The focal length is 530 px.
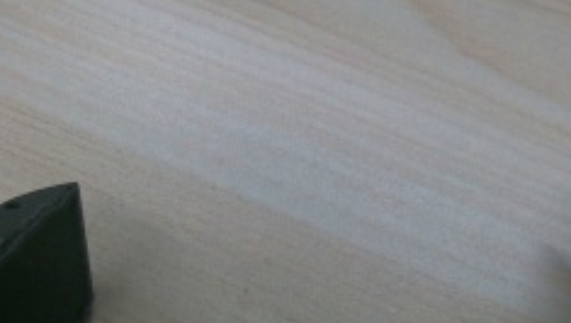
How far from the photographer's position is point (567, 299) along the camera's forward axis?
0.316ft

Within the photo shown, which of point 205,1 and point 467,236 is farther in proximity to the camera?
point 205,1

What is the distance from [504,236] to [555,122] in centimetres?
3.0

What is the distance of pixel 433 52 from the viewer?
0.123m

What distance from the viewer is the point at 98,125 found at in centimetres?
11.6

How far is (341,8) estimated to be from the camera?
13.0 cm

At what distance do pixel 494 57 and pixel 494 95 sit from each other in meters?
0.011

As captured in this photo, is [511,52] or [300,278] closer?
[300,278]

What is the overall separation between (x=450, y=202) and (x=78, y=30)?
9.5cm

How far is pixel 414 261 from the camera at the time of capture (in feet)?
0.330

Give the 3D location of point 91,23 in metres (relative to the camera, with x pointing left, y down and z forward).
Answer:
(0.047, -0.034, 0.129)

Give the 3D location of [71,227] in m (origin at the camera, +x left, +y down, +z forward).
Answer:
(0.031, 0.009, 0.076)

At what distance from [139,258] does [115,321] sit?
0.012 metres

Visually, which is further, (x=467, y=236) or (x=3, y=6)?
(x=3, y=6)

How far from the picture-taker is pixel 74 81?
0.122m

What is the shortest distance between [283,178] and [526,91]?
58mm

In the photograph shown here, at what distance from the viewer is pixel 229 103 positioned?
0.118 metres

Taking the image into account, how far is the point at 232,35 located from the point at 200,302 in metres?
0.063

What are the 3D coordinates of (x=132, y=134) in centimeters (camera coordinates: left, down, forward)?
(3.3, -0.6, 11.5)

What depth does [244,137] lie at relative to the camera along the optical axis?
4.48 inches

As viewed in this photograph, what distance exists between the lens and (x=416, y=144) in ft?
0.367
